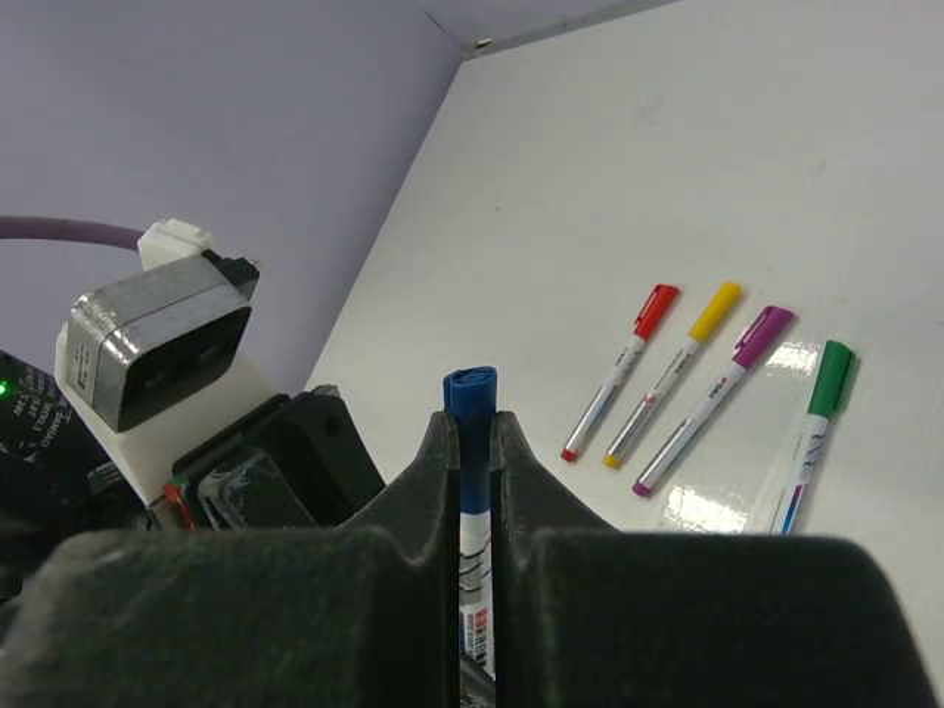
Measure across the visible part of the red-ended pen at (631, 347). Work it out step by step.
Physical size ≈ 14.1 cm
Opposite edges: (564, 459), (669, 285)
Apparent size = sqrt((669 - 564)^2 + (459 - 285)^2) = 203 px
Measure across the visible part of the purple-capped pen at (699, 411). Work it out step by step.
Physical size ≈ 13.9 cm
Opposite edges: (635, 492), (783, 308)
Apparent size = sqrt((783 - 635)^2 + (492 - 308)^2) = 236 px
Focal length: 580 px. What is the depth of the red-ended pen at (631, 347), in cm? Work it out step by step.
Distance = focal length * physical size / apparent size = 580 * 14.1 / 203 = 40.3 cm
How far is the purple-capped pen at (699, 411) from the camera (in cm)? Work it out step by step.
Distance = focal length * physical size / apparent size = 580 * 13.9 / 236 = 34.2 cm
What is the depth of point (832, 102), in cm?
36.8
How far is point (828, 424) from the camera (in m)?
0.301
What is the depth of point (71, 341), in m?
0.152
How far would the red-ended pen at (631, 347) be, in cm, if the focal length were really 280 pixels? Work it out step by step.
Distance = focal length * physical size / apparent size = 280 * 14.1 / 203 = 19.4 cm
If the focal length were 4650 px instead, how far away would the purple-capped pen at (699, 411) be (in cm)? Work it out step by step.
Distance = focal length * physical size / apparent size = 4650 * 13.9 / 236 = 273.9 cm
